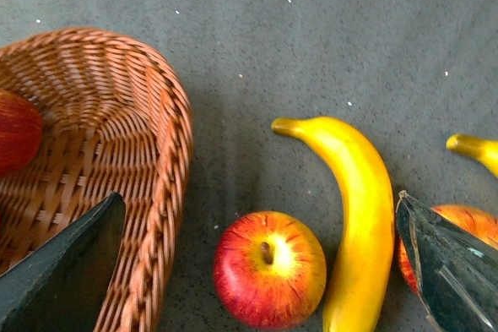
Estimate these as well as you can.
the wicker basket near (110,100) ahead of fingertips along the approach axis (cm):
23.1
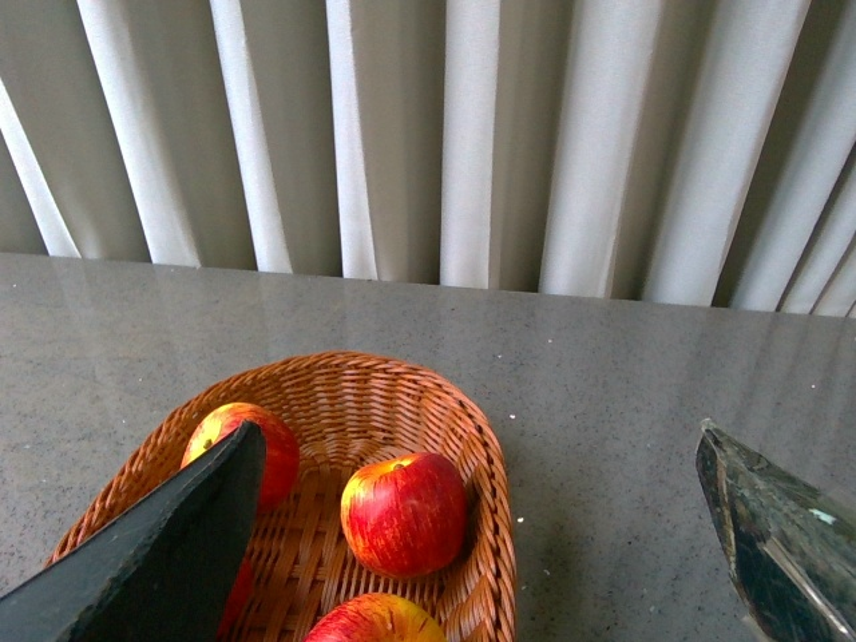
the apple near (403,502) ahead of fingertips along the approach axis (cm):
12.3
